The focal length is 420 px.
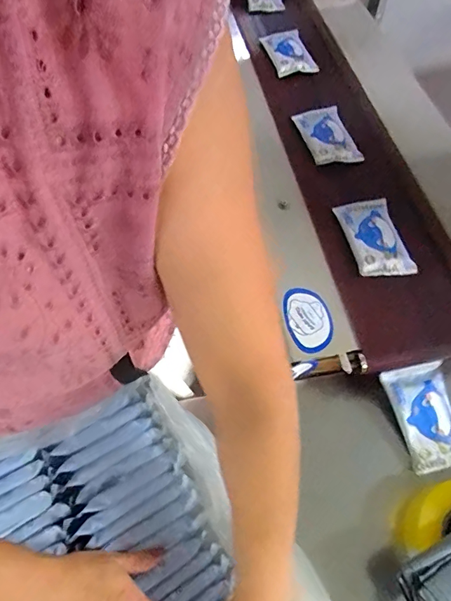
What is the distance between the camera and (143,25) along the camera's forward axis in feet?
0.550

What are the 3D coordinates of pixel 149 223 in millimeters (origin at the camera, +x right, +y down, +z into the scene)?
(-41, -41, 225)

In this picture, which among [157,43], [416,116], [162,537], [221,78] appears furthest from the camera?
[416,116]

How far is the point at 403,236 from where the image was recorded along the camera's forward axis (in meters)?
0.670

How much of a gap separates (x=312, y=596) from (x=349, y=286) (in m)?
0.407

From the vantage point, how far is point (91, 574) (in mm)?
407

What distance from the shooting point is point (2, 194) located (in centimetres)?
20.2

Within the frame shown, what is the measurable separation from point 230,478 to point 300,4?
1.007 meters

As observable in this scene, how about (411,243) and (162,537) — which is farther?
(411,243)

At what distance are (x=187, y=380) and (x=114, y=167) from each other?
0.450 meters

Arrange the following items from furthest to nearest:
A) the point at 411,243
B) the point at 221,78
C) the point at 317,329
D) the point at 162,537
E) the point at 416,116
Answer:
the point at 416,116 → the point at 411,243 → the point at 317,329 → the point at 162,537 → the point at 221,78

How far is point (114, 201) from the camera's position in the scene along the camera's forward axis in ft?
0.724

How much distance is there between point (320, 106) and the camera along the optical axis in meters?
0.822

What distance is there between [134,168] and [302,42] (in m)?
0.866

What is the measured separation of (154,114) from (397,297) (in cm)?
54.7

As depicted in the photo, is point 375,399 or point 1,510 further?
point 375,399

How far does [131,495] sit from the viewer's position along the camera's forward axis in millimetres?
496

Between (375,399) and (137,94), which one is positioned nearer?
(137,94)

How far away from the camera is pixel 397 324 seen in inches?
24.21

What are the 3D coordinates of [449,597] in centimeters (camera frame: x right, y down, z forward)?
(23.4, 31.1, 43.9)

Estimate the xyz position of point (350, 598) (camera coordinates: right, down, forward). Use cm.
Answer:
(16.6, 39.6, 55.8)

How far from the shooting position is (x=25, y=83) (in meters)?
0.173

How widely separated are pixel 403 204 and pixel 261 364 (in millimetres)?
520
